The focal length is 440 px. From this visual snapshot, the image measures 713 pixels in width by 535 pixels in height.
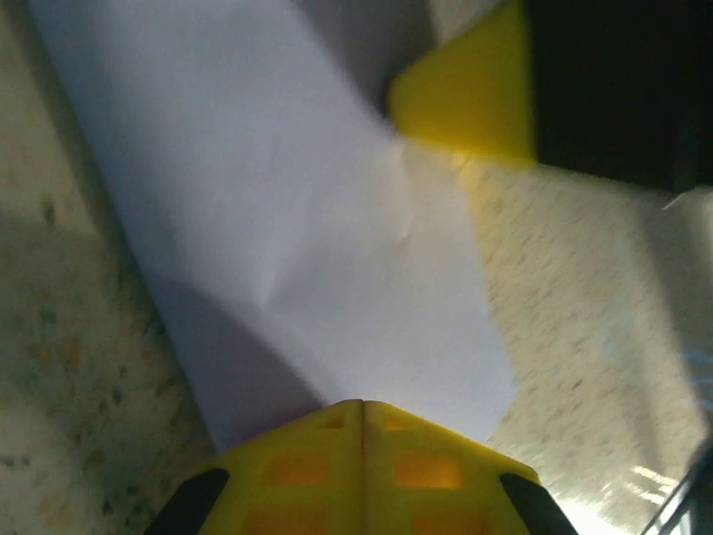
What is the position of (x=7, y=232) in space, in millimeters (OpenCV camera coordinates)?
(-57, -6, 70)

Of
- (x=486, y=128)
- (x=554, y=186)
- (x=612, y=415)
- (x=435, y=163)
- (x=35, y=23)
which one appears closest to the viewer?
(x=35, y=23)

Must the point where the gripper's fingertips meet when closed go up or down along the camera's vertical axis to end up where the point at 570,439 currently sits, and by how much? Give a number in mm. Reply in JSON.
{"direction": "down", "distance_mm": 37}

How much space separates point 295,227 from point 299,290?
0.015 metres

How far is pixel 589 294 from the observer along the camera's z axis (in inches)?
7.29

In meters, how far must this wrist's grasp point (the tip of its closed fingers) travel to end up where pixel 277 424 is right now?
0.020

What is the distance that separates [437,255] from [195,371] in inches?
2.94

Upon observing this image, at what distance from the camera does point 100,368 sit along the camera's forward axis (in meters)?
0.078

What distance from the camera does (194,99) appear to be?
0.288 ft

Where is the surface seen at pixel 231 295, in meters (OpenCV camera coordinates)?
(-0.027, 0.006, 0.092)

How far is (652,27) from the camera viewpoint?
82 millimetres

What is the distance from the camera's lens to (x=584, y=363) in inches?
7.21

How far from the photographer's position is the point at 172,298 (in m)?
0.086

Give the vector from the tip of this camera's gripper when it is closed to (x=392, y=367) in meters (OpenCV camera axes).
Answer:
(0.009, -0.007, 0.026)

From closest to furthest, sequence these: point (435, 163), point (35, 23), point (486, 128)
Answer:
point (35, 23) → point (486, 128) → point (435, 163)

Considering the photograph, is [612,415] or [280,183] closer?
[280,183]

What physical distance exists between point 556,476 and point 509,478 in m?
0.134

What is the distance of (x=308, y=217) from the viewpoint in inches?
4.08

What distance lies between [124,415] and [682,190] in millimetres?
122

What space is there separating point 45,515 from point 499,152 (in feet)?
0.364

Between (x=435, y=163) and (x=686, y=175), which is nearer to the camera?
(x=686, y=175)

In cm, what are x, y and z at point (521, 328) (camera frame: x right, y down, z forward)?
(6.0, 2.2, 15.6)

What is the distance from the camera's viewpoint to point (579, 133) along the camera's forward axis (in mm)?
90

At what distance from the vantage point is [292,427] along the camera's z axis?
7.8 centimetres

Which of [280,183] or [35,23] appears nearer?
[35,23]

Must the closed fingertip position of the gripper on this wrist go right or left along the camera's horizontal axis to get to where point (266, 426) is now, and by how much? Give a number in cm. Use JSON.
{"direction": "left", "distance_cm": 2.1}

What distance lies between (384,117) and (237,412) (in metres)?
0.083
